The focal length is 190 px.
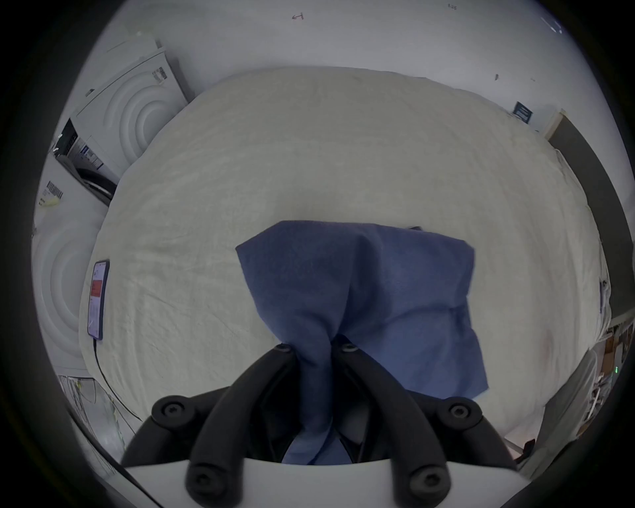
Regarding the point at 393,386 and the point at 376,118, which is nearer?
the point at 393,386

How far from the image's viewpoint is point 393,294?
5.86 inches

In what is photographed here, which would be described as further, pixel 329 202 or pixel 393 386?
pixel 329 202

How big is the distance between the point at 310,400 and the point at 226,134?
1.445 feet

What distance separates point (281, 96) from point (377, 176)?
366mm

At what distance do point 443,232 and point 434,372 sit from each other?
17.3 cm

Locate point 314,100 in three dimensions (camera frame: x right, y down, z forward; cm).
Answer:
(-0.9, -36.4, 34.3)

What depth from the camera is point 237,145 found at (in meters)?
0.287

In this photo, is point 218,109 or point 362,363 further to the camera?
point 218,109

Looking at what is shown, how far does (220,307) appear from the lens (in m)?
0.192

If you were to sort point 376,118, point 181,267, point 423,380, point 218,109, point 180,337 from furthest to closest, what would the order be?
point 218,109 → point 376,118 → point 181,267 → point 180,337 → point 423,380

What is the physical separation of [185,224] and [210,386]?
0.738ft

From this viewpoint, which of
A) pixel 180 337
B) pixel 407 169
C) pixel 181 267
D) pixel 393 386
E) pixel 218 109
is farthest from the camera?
pixel 218 109

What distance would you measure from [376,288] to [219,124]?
46.8cm

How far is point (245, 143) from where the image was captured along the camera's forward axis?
286 millimetres

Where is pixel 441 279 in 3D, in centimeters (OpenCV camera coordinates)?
(12.1, 2.5, 15.8)

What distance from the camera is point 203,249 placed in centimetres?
21.8

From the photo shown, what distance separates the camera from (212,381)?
0.528 ft

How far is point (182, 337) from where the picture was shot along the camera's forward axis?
0.590 feet

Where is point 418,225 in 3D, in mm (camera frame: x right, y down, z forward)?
(129, -37, 217)

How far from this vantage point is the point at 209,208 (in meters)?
0.241

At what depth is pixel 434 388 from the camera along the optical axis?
142 millimetres

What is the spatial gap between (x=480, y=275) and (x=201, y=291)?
36.2 centimetres
